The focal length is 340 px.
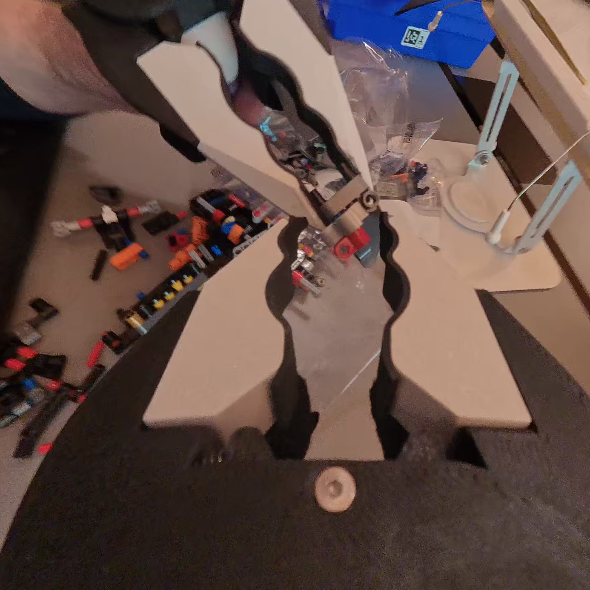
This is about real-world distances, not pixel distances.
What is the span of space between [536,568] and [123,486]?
0.06m

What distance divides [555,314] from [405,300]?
0.34 metres

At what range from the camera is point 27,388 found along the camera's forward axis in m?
0.23

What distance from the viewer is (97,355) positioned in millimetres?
247

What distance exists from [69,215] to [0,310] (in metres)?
0.09

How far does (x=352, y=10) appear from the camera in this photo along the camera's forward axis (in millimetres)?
450

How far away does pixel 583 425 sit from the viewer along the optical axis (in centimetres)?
5.9

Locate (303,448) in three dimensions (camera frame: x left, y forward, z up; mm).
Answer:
(-9, 243, -98)

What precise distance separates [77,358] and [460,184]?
0.40 metres

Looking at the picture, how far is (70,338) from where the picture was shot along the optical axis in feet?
0.82

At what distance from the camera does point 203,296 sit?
0.311ft

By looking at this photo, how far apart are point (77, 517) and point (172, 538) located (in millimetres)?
17

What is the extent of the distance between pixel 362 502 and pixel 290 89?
0.514 ft

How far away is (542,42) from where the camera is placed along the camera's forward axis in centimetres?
21.0

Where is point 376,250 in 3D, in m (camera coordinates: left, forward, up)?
(-0.042, 0.167, 0.024)

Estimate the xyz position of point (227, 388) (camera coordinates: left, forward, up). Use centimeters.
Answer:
(1.2, 7.3, -1.7)

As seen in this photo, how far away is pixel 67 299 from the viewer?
0.26m

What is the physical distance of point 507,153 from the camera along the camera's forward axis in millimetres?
444
